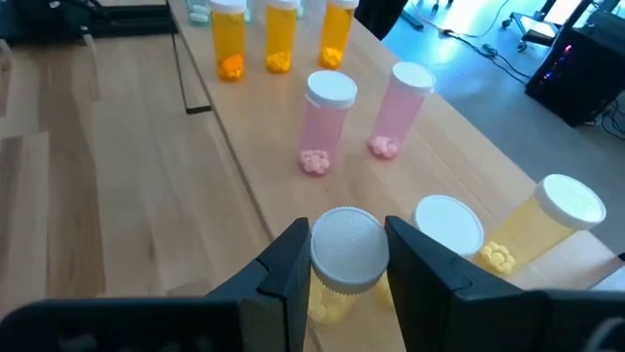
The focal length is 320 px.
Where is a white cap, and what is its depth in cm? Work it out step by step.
Location: (348, 238)
Endpoints: (349, 207), (349, 293)
Apparent span = 293 - 207 = 86 px
True span ≈ 2.6 cm
Depth = focal length * true span / apparent span = 320 * 2.6 / 86 = 9.7 cm
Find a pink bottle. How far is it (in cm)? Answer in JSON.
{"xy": [411, 82], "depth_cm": 17.8}
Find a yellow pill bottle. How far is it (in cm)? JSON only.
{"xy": [562, 210], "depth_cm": 13.5}
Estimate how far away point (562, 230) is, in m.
0.141
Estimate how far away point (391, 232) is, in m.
0.095
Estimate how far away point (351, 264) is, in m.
0.090
